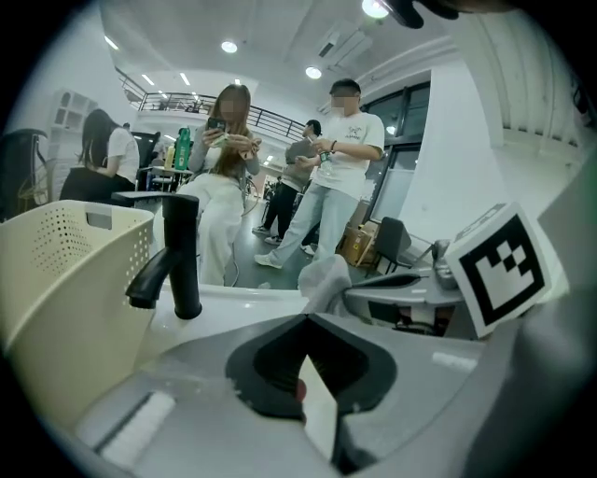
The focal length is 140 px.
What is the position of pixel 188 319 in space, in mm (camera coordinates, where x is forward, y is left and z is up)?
(167, 180, -118)

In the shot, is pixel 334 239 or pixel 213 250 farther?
pixel 334 239

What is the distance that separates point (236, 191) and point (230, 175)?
123 mm

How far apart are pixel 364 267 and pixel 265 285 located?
5.366 ft

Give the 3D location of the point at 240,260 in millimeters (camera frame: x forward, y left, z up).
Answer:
(1222, 587, -145)

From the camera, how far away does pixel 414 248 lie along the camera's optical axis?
175.0 cm

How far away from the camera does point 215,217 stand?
0.527m

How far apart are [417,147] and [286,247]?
3.152m

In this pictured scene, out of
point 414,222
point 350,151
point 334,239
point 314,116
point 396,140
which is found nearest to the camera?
point 350,151

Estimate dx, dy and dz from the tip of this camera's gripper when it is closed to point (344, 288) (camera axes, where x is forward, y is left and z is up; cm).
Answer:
(5.3, -4.1, 0.0)

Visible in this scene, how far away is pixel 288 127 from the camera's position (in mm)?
4285

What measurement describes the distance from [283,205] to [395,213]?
2.220 m

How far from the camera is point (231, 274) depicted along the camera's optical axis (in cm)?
100.0

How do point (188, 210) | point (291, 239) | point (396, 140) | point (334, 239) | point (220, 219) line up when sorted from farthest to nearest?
1. point (396, 140)
2. point (291, 239)
3. point (334, 239)
4. point (220, 219)
5. point (188, 210)

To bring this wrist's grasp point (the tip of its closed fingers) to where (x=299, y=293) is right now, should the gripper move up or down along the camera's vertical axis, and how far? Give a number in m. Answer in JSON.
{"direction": "down", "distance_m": 0.063}

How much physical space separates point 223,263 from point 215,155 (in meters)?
0.645

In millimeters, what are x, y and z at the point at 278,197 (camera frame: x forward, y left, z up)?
(1594, 301, 554)

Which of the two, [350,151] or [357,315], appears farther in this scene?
[350,151]

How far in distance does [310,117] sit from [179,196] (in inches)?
251.14

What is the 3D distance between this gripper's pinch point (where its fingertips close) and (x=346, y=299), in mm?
60

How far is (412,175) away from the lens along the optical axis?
2.123 metres

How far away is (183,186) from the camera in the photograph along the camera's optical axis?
0.631m

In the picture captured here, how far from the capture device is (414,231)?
1802 mm

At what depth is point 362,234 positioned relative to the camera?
1.898m

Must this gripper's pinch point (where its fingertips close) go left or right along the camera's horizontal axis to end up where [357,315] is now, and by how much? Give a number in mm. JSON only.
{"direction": "right", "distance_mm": 51}

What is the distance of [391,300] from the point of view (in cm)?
10.4

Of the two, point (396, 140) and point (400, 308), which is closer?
point (400, 308)
